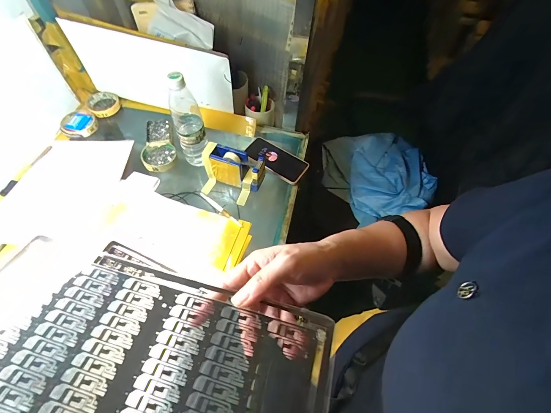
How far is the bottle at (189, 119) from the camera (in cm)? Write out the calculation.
Edges: (172, 72), (201, 166)
True span: about 21.5 cm
Apparent span = sqrt((201 - 172)^2 + (166 - 72)^2) = 98 px
Focal length: about 280 px
Depth = focal length * true span / apparent span = 280 * 21.5 / 98 = 61.4 cm
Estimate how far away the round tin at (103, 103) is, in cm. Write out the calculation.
Edges: (86, 105), (121, 105)
True span: about 10.1 cm
Apparent span = 121 - 86 = 35 px
Depth = focal length * true span / apparent span = 280 * 10.1 / 35 = 80.8 cm
